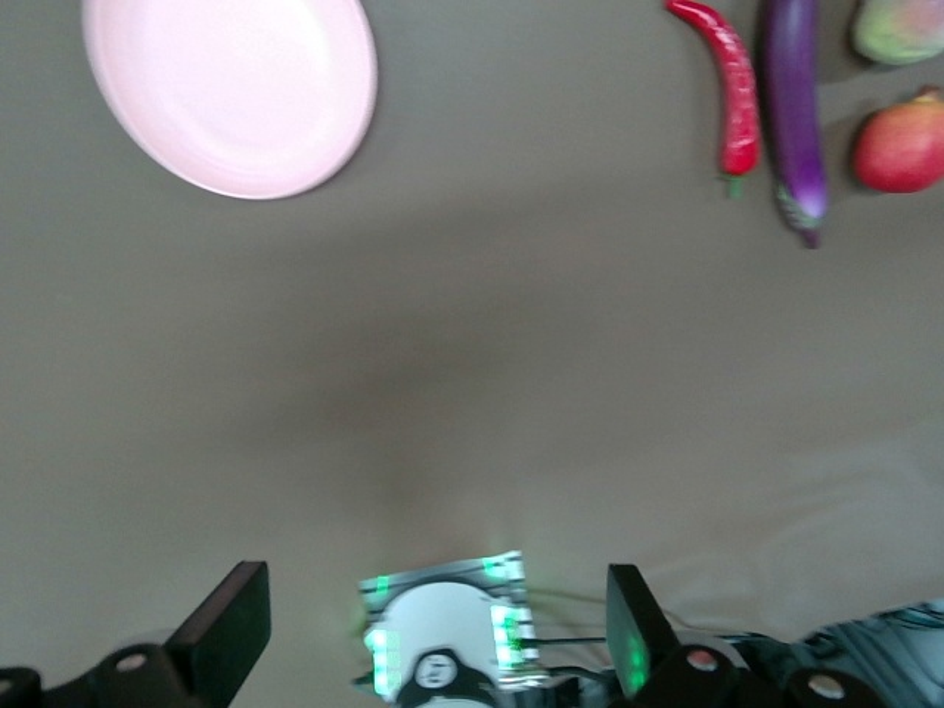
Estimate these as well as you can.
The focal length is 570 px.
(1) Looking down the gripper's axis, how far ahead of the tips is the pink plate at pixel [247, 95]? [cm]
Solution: 30.6 cm.
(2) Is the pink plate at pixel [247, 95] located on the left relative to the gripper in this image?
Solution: Yes
